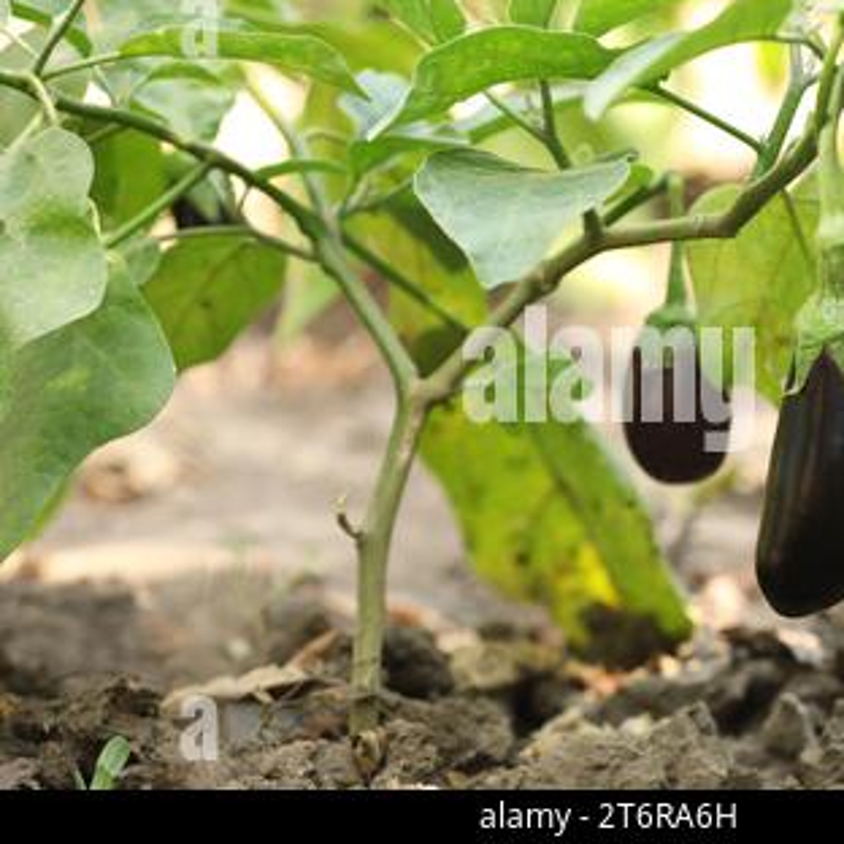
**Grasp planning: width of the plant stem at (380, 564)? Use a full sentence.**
The real width of the plant stem at (380, 564) is roughly 1.2 cm.

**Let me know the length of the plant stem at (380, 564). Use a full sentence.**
Lengthwise, the plant stem at (380, 564) comes in at around 12.9 cm.

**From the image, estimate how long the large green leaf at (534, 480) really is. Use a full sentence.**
The maximum extent of the large green leaf at (534, 480) is roughly 22.6 cm.

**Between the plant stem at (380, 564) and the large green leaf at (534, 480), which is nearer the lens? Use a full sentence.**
Between the large green leaf at (534, 480) and the plant stem at (380, 564), the lens is nearest to the plant stem.

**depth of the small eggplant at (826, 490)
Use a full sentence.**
The estimated depth of the small eggplant at (826, 490) from the camera is 104.2 cm.

